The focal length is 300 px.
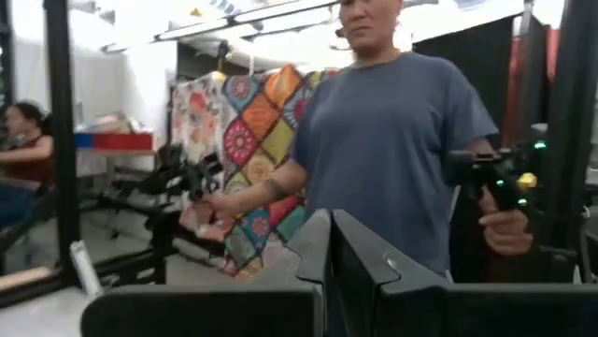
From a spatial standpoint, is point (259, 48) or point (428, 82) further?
point (259, 48)

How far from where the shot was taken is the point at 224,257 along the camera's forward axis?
2.729 m

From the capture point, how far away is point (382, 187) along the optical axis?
0.586 meters

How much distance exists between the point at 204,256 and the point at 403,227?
9.147 ft

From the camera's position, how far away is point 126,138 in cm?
286.6

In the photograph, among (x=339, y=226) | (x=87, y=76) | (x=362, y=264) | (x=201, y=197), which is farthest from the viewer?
(x=87, y=76)

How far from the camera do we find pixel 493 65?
3.724 ft

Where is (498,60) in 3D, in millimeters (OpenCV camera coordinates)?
(741, -418, 1130)

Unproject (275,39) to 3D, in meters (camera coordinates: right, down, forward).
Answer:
(-0.262, -1.287, 2.958)

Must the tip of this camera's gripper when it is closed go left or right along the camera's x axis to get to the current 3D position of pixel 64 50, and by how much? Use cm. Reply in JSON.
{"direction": "left", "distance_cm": 48.8}

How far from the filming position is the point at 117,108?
3.216 m

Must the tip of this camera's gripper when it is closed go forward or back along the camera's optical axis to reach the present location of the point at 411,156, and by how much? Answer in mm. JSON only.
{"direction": "forward", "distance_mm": 471}

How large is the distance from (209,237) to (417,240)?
2.552 metres

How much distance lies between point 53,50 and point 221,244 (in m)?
2.402

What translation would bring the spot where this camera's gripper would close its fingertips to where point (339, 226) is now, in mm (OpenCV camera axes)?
(1, -3, -20)

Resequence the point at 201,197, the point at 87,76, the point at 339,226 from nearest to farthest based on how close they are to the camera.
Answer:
the point at 339,226 → the point at 201,197 → the point at 87,76

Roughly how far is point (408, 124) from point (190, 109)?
2.619 meters

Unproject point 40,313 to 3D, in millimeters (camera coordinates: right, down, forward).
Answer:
(-525, 284, 602)

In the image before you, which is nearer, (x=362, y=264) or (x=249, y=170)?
(x=362, y=264)

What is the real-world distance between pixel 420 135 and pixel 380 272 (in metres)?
0.565

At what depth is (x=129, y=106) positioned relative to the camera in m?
3.292

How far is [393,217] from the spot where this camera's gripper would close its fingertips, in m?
0.501

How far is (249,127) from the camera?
2.508 metres

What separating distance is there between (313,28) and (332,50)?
9.73 inches

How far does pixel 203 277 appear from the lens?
2.519m

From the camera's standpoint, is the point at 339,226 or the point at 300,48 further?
the point at 300,48

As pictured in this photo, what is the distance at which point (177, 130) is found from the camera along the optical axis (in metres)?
2.959
